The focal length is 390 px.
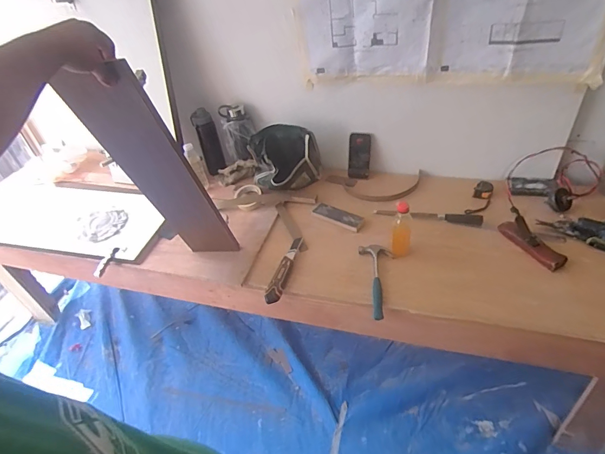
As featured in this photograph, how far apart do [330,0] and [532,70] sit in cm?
59.2

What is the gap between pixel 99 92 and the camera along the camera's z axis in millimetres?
692

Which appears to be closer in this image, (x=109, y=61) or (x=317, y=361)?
(x=109, y=61)

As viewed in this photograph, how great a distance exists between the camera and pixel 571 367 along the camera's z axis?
96.8 cm

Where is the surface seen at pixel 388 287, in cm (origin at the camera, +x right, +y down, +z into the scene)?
(23.1, 16.3, 105.3)

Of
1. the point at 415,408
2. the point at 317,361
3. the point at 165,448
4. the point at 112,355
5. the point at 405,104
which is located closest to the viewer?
the point at 165,448

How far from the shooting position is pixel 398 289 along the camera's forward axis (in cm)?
104.9

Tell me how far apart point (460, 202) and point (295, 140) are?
22.88 inches

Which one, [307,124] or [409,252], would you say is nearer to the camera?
[409,252]

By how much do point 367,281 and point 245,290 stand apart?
0.36m

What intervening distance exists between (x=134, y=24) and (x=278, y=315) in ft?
3.55

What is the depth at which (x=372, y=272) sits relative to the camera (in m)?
1.10

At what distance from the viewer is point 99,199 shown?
1.49m

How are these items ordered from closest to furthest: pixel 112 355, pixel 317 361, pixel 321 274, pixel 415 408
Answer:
pixel 321 274, pixel 415 408, pixel 317 361, pixel 112 355

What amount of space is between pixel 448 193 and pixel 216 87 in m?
1.06

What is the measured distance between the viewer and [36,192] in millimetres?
1679

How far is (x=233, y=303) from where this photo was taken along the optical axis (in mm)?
1231

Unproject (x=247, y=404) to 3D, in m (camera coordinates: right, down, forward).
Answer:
(-0.212, 0.683, 1.511)

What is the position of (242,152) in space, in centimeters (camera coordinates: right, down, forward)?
(-23.2, -28.8, 152.0)

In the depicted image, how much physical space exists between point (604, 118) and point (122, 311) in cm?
207.5

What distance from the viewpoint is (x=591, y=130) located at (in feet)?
3.88

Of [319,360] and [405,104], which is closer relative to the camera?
[405,104]

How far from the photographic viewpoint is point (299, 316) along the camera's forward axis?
1.16 m
